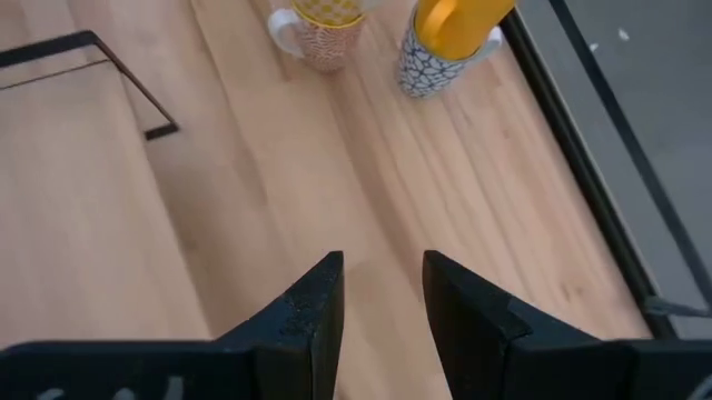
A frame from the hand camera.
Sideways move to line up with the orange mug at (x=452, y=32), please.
Right by 80 mm
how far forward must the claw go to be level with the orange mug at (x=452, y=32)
277 mm
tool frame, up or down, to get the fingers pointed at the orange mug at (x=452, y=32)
Up
